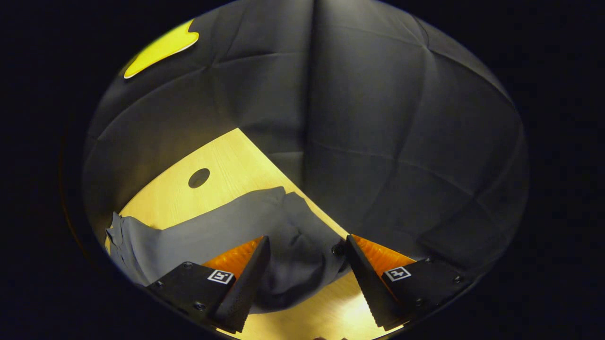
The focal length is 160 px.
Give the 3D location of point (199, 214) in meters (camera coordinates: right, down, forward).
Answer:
(-0.154, 0.067, 0.179)

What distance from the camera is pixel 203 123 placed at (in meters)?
0.29

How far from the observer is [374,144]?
308 millimetres

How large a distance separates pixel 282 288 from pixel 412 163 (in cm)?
35.7

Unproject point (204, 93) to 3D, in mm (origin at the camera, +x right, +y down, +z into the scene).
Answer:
(-216, -202, 234)

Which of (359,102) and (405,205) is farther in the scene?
(405,205)

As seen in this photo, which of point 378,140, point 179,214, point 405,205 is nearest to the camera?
point 179,214

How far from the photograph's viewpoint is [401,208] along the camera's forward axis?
0.36 m

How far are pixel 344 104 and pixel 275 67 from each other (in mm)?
206

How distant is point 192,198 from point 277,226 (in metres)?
0.16

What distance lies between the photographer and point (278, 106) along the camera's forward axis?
0.36 meters

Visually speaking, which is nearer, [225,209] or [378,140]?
[225,209]

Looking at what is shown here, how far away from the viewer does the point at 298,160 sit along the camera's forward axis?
1.600 feet

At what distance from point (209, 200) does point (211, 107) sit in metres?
0.25

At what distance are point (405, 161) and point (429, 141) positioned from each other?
0.264 ft

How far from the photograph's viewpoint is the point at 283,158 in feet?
1.55

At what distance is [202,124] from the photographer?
0.29 meters

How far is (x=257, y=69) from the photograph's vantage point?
0.873ft

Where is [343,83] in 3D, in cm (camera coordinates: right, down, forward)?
(8.5, -21.5, 25.7)

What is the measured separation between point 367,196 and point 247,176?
0.33 m

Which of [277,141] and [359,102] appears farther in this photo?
[277,141]

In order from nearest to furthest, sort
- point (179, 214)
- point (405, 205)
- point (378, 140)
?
1. point (179, 214)
2. point (378, 140)
3. point (405, 205)

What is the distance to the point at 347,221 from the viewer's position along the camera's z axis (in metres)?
0.46
